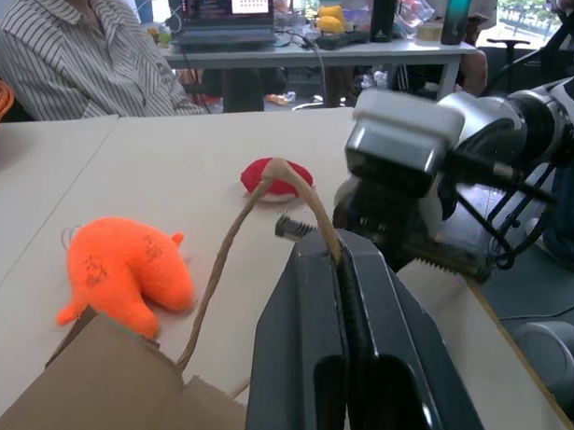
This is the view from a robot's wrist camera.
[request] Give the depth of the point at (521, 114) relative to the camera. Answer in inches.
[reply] It's 11.9 inches away.
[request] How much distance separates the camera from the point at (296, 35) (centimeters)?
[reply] About 121.8 centimeters from the camera.
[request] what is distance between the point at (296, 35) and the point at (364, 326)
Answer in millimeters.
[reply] 1308 millimeters
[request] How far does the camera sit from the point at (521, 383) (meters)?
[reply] 0.258 meters.
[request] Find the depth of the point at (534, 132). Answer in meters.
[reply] It's roughly 0.305 meters from the lens.
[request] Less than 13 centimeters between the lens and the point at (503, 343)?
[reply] No
